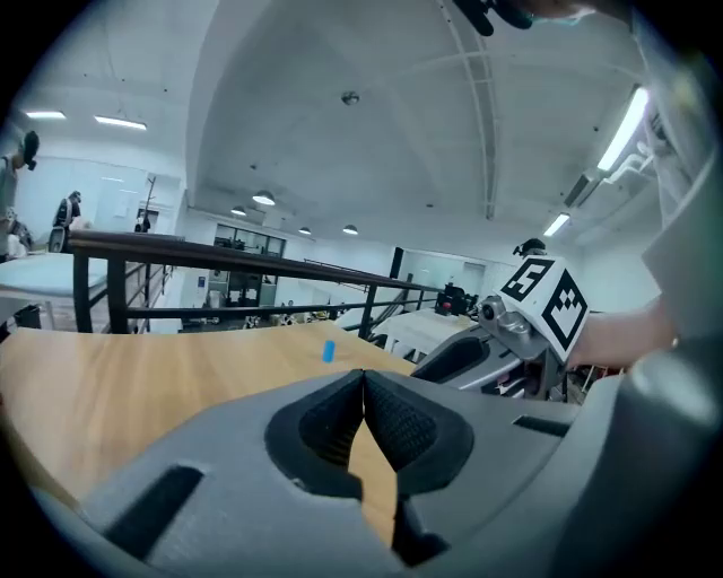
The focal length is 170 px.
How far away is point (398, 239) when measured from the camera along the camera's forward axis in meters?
5.350

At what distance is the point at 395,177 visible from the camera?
361.4cm

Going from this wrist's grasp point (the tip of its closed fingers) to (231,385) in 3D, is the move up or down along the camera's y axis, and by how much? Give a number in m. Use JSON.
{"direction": "down", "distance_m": 0.154}

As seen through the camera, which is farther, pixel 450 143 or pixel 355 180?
pixel 355 180

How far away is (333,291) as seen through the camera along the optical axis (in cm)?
697.4

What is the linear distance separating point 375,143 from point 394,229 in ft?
9.769

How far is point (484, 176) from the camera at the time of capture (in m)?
2.632

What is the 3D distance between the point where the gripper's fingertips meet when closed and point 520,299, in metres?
0.143

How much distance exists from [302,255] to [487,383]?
7.499m

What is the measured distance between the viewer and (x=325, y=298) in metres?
7.094

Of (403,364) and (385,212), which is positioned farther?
(385,212)

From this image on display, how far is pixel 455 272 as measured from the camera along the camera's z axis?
17.380 feet

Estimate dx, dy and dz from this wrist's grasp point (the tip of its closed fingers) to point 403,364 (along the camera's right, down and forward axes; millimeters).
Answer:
(142, 221, 457)

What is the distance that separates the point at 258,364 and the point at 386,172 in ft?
14.018

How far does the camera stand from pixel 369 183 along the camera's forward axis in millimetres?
4016

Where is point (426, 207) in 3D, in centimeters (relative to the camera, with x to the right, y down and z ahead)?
(194.8, -240.5, 468.2)

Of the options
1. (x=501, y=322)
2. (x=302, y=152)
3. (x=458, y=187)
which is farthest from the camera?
(x=458, y=187)

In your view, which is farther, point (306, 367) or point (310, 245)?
point (310, 245)

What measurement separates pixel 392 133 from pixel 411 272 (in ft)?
14.167

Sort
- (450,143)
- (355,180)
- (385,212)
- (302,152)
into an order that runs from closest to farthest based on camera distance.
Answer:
(450,143), (302,152), (355,180), (385,212)

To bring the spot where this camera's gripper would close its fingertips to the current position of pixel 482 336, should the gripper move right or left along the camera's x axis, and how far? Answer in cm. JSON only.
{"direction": "right", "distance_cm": 12.9}

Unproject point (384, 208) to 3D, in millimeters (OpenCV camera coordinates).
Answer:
(741, -2533, 5172)

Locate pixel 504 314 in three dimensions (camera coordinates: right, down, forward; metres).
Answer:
(0.149, 0.029, 0.147)

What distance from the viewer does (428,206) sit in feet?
14.786

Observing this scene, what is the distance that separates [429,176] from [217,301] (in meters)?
8.192

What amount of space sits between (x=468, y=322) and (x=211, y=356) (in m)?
1.965

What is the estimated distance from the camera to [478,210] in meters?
4.106
